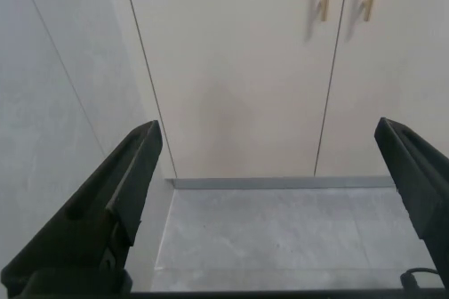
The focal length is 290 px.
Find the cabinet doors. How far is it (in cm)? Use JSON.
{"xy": [250, 68], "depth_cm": 63.8}
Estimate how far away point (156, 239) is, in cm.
78.0
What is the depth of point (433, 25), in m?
0.58
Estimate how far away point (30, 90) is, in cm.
36.2
